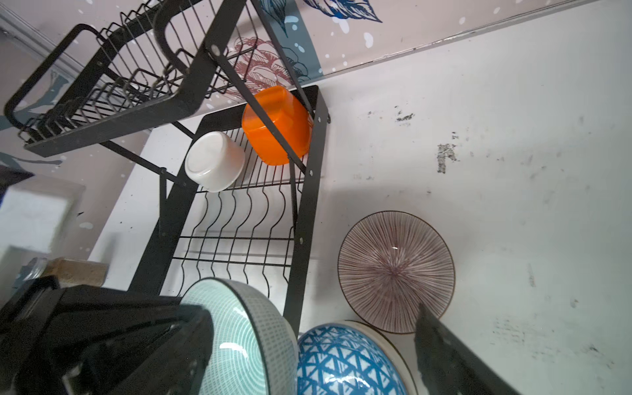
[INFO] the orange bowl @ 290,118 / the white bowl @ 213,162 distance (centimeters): 16
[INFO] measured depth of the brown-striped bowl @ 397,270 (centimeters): 27
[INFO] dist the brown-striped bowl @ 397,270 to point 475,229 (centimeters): 10
